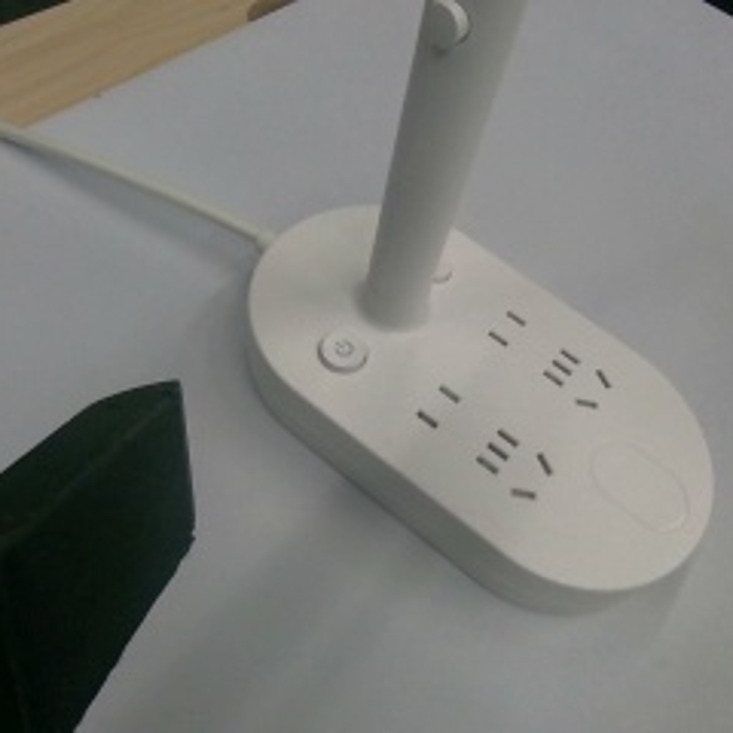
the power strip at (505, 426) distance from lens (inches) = 8.7
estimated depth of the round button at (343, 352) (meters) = 0.220
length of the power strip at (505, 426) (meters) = 0.176
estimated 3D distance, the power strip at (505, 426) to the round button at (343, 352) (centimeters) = 5.9
